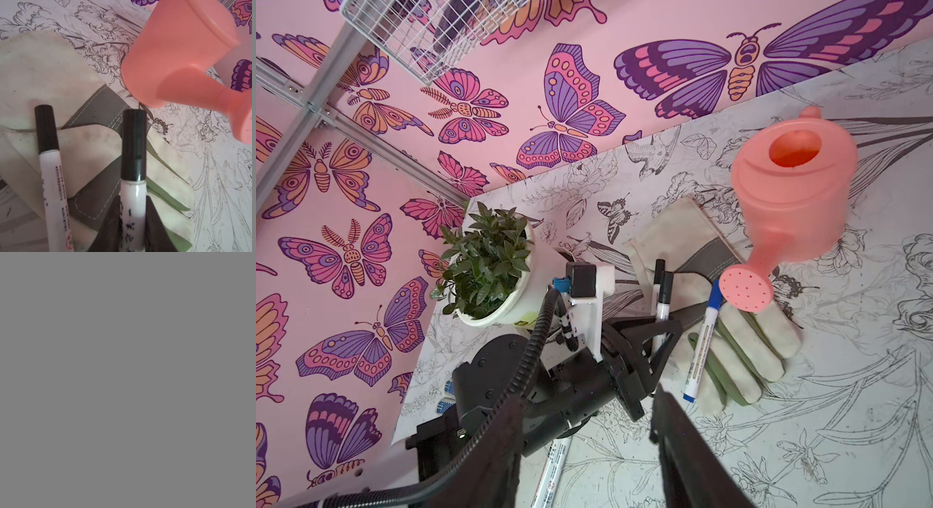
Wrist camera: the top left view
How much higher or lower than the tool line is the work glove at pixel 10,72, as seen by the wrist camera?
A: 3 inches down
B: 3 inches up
B
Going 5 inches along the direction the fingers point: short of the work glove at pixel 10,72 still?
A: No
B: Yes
A
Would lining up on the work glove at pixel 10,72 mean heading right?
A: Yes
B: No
B
